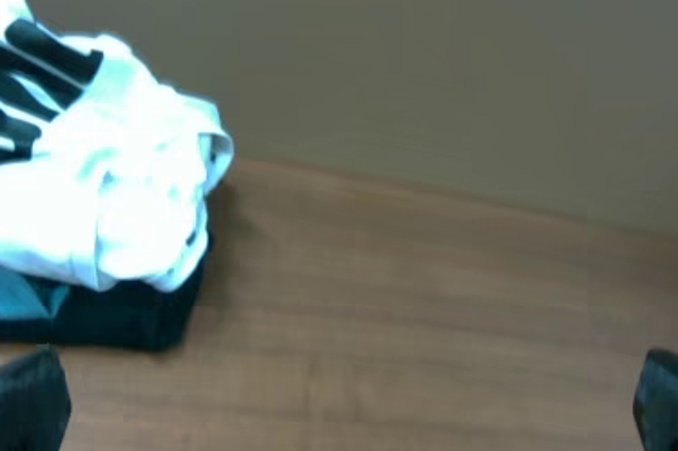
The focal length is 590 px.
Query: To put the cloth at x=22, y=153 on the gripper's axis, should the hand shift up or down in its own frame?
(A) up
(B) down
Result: (B) down
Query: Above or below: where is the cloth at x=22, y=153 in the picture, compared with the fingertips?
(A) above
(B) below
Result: (A) above
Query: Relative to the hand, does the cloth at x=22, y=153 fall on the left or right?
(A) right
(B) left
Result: (B) left
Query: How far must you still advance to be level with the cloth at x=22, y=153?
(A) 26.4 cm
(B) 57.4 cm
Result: (A) 26.4 cm
